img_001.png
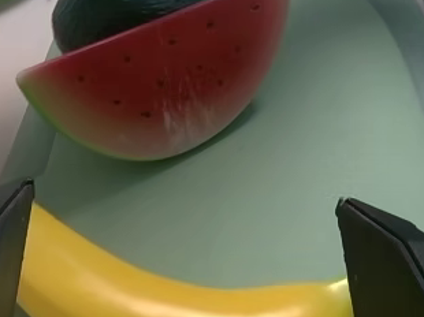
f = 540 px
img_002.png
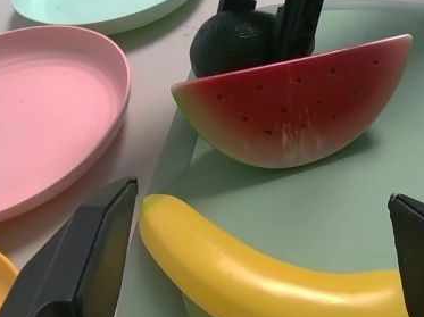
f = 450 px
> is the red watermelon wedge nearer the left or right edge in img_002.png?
right
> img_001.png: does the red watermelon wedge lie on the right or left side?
left
